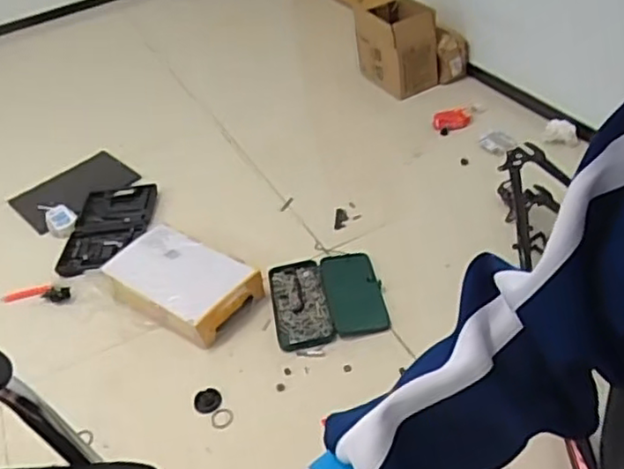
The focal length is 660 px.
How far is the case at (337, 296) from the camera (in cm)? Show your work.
Opposite edges: (273, 312), (381, 286)
Real span ≈ 25.0 cm
Span in pixels = √((381 - 273)² + (312 - 286)²) = 111 px
Depth = focal length × real span / span in pixels = 660 × 25.0 / 111 = 148.6 cm
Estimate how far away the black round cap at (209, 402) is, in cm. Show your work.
Opposite edges: (193, 400), (222, 400)
Real span ≈ 5.8 cm
Span in pixels = 222 - 193 = 29 px
Depth = focal length × real span / span in pixels = 660 × 5.8 / 29 = 132.0 cm
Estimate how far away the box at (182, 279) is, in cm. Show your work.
Opposite edges: (100, 269), (263, 295)
Real span ≈ 38.9 cm
Span in pixels = √((263 - 100)² + (295 - 269)²) = 165 px
Depth = focal length × real span / span in pixels = 660 × 38.9 / 165 = 155.6 cm
